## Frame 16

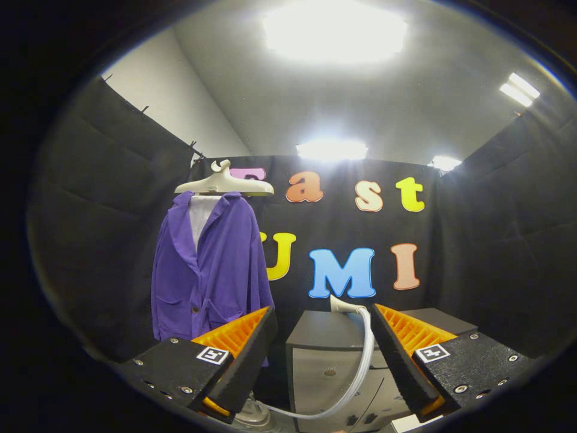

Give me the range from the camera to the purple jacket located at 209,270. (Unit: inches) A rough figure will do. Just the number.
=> 18
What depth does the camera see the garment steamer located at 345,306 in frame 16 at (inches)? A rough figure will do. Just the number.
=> 24
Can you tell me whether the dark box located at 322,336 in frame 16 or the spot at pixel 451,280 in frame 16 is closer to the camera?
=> dark box located at 322,336 in frame 16
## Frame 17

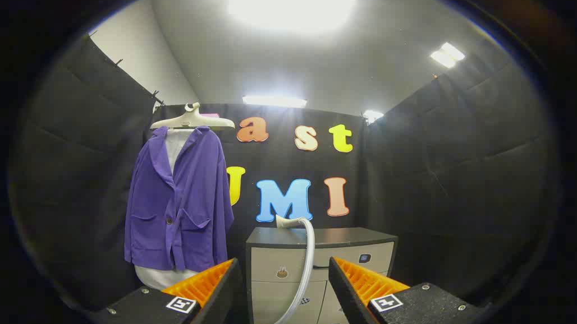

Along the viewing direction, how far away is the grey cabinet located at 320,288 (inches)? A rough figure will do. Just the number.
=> 18
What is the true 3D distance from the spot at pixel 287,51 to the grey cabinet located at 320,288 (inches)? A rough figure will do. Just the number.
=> 107
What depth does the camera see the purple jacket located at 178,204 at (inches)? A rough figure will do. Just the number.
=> 19
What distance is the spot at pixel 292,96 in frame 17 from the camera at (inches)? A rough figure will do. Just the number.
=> 123
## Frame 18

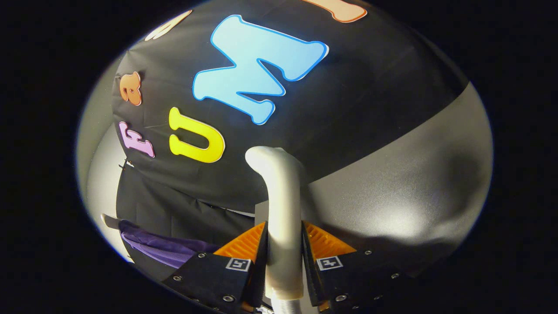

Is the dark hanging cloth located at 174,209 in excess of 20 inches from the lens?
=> yes
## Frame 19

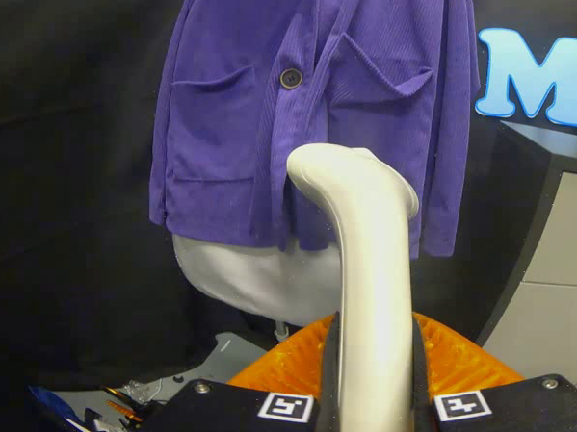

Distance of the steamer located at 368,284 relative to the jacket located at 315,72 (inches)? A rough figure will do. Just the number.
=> 9
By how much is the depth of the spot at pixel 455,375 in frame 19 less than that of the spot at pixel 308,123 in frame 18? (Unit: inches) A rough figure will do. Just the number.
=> 14
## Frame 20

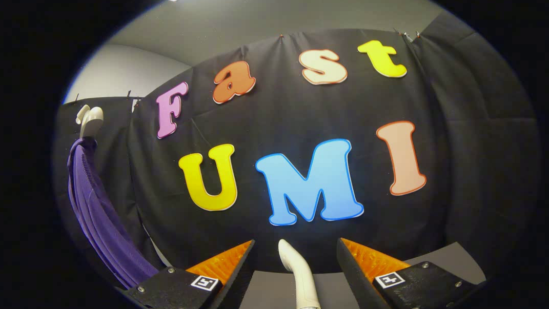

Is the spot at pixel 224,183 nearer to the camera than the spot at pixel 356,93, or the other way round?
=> spot at pixel 356,93
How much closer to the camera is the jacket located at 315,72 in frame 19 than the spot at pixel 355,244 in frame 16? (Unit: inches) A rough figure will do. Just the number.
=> 29
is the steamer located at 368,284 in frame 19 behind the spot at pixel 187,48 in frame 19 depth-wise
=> no
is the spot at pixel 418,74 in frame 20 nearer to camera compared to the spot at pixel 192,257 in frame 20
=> yes
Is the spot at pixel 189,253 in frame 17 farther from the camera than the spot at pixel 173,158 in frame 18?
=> no
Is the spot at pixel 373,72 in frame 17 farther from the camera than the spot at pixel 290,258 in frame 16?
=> yes
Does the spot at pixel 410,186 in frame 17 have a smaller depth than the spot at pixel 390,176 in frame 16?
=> yes
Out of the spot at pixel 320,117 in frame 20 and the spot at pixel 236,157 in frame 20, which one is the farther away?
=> spot at pixel 236,157 in frame 20
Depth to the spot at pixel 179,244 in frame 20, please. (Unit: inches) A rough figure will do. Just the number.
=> 25
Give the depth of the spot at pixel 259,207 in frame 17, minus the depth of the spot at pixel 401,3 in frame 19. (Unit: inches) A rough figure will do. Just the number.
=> 34
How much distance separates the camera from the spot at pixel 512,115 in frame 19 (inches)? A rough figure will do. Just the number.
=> 25
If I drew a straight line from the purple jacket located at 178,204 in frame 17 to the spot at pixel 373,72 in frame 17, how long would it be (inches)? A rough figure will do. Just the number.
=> 116
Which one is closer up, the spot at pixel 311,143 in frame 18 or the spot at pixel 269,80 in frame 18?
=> spot at pixel 269,80 in frame 18
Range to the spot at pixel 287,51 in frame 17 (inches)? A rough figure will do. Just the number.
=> 81
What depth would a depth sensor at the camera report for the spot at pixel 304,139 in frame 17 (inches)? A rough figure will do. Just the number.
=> 52
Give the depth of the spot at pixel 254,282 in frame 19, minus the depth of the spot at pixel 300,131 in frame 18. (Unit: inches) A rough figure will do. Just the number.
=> -3
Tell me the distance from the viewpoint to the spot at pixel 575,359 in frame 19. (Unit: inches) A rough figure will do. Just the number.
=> 11
